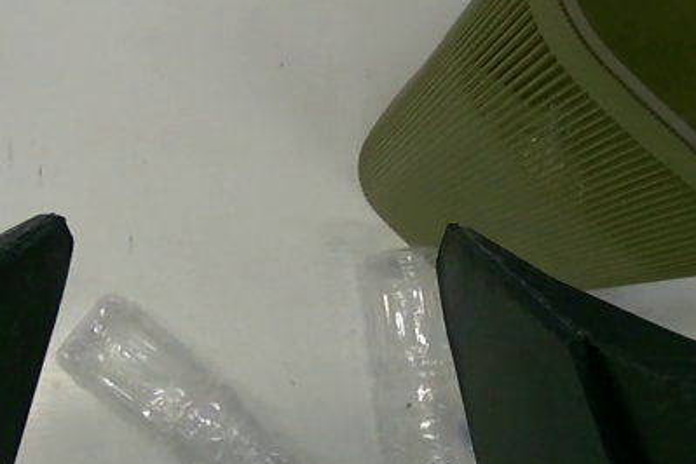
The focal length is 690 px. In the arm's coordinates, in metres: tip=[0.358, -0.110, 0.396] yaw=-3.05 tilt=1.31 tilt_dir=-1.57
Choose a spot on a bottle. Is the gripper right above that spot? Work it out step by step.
Bottle: at (117, 354)
Going straight down, the gripper lands at: (115, 385)
Gap right in the picture ≈ 0.000 m
Gap up in the picture ≈ 0.021 m
Picture right, in the arm's axes = (cos(yaw), sin(yaw)) = (cos(-3.05), sin(-3.05)) = (-0.996, -0.091)
Picture up, in the arm's axes = (-sin(yaw), cos(yaw)) = (0.091, -0.996)
Move = gap right × picture right + gap up × picture up = 0.000 × (-0.996, -0.091) + 0.021 × (0.091, -0.996) = (0.002, -0.021) m
Goal = tip + move = (0.358, -0.110) + (0.002, -0.021) = (0.360, -0.131) m
Length of the move = √(0.002² + (-0.021)²) = 0.021 m
Lined up (within 0.02 m)? 0.021 ≥ 0.02, so no
